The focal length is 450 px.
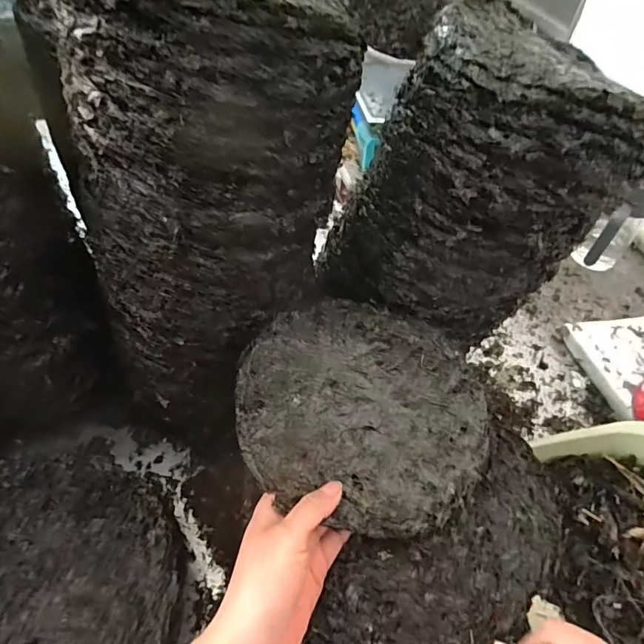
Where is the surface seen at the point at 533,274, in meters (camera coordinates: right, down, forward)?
(0.189, -0.043, 0.401)

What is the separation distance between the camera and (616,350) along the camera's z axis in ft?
1.994

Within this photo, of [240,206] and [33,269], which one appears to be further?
[33,269]

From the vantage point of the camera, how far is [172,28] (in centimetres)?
22.6

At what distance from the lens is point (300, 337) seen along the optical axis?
384mm

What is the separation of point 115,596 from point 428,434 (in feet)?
0.875

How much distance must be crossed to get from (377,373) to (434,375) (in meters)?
0.050

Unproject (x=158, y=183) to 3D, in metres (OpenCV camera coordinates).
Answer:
(-0.105, -0.089, 0.288)

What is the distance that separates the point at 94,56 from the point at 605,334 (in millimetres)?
663

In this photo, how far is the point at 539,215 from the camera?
1.097 ft

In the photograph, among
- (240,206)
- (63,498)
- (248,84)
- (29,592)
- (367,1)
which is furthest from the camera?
(367,1)

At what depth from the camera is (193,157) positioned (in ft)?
0.901

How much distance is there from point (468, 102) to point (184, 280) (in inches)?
9.58

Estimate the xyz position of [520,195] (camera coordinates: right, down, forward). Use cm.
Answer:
(14.5, -9.2, 32.6)

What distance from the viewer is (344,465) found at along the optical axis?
1.080 ft

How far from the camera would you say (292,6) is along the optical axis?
22.9 centimetres

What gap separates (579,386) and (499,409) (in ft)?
0.422

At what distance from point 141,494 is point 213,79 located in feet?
1.076

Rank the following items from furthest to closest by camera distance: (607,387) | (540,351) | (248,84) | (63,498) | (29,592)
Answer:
(540,351) > (607,387) > (63,498) > (29,592) > (248,84)

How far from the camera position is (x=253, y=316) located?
0.392 metres

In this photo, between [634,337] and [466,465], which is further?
[634,337]

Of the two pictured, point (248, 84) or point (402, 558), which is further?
point (402, 558)

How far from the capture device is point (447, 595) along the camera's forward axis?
1.010ft
